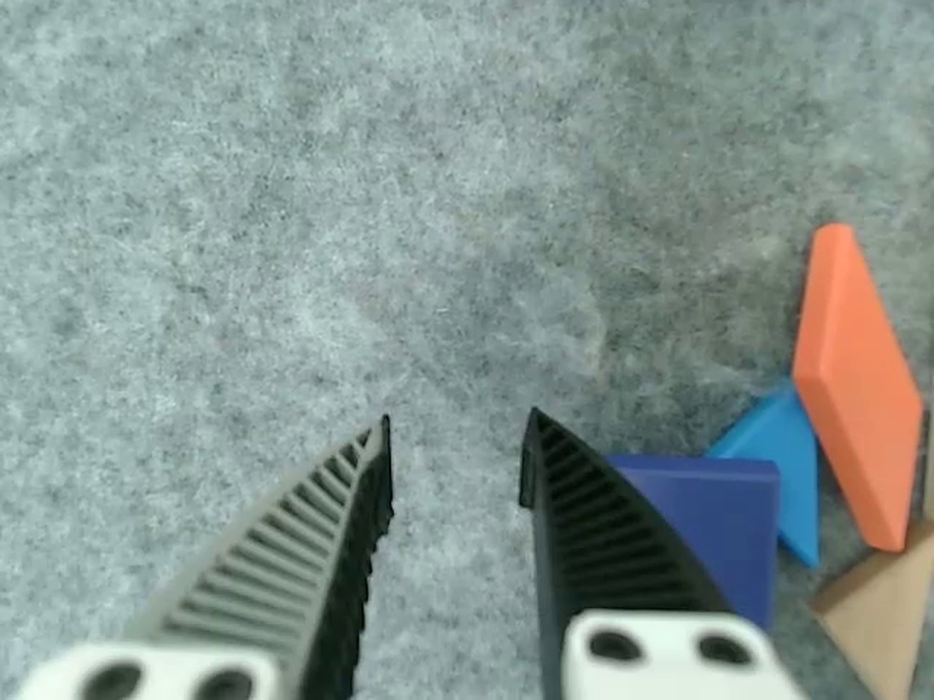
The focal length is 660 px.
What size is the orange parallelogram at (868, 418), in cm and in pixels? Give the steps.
Real size ≈ 5.8 cm
Endpoints: (808, 269), (908, 515)
Size in pixels = √((908 - 808)² + (515 - 269)²) = 266 px
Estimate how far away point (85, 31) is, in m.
0.146
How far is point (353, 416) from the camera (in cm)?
15.2
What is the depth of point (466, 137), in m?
0.150
